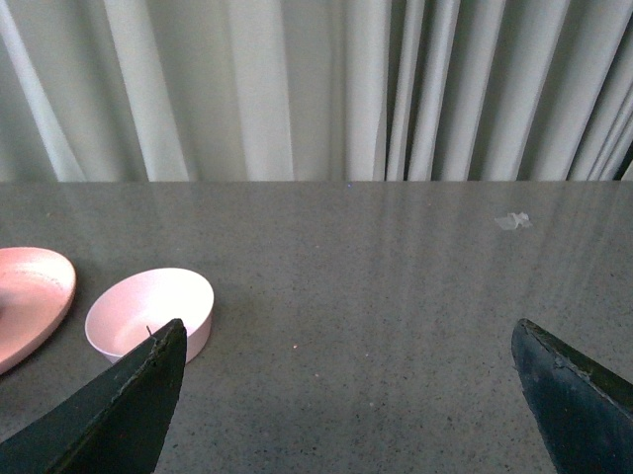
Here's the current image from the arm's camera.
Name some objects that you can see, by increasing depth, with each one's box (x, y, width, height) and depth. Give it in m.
pink bowl: [85, 268, 129, 95]; 0.407 m
pink plate: [0, 247, 76, 127]; 0.468 m
white curtain: [0, 0, 633, 182]; 0.642 m

